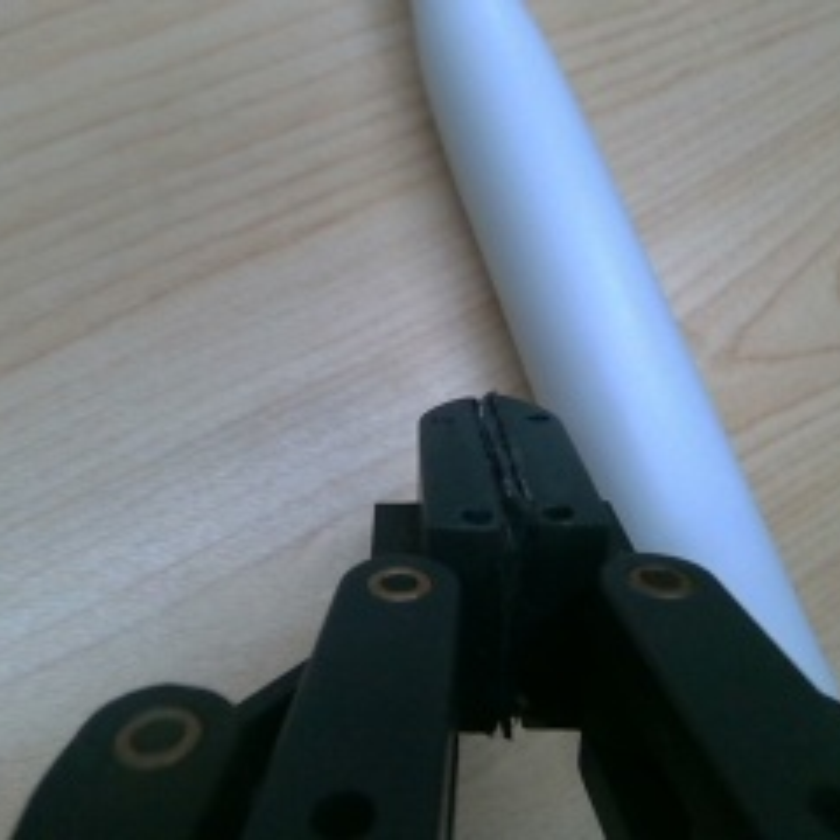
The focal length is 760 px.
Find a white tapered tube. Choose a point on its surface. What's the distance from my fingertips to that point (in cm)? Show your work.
Where the fingertips would meet: at (471, 463), depth ~ 11.2 cm
White tapered tube: at (610, 369), depth ~ 11.4 cm
Ahead = object depth - fingertip depth = 11.4 - 11.2 = 0.2 cm
Right of the fingertips ~ 2.1 cm
Down from the fingertips ~ -1.4 cm
Distance = sqrt(ahead**2 + right**2 + down**2) = sqrt(0.2**2 + 2.1**2 + (-1.4)**2) = 2.5 cm
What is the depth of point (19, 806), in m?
0.105
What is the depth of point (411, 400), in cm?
12.9
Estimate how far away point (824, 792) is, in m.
0.048
